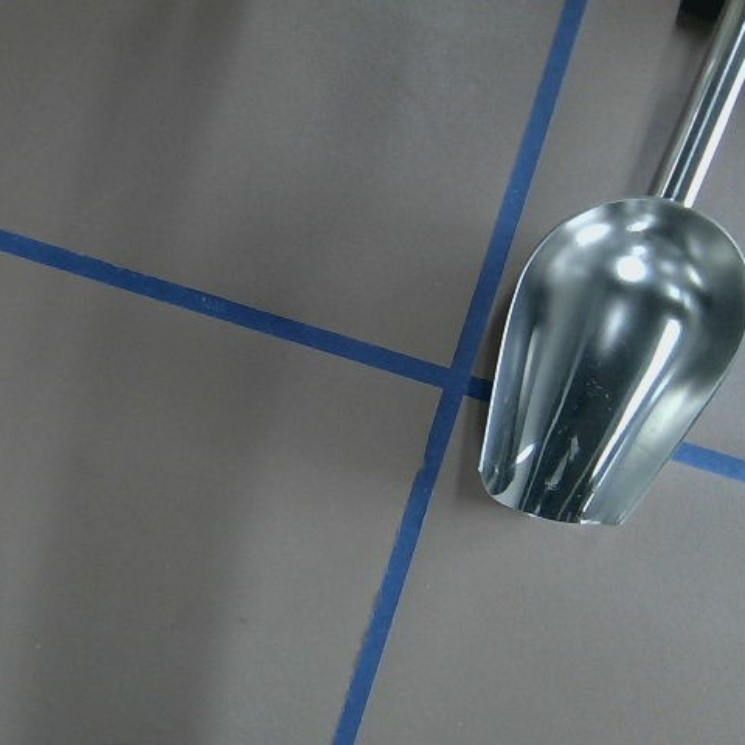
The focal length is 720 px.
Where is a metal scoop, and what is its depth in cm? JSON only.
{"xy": [626, 326], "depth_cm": 30.8}
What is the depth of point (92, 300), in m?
0.344
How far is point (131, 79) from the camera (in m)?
0.345
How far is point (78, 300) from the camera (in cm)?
34.4
